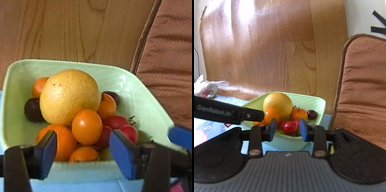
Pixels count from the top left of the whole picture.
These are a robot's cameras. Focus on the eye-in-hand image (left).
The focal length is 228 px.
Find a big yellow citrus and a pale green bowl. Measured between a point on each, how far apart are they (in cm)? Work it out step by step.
Big yellow citrus: pixel (69, 100), depth ≈ 20.9 cm
Pale green bowl: pixel (16, 86), depth ≈ 25.4 cm
Difference across the image ≈ 6.7 cm
Depth difference = 25.4 − 20.9 = 4.5 cm
Straight-line distance = √(difference across the image² + depth difference²) = √(6.7² + 4.5²) = 8.1 cm
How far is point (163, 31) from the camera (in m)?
0.340
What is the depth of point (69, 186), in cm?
19.3
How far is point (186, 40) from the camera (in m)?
0.358
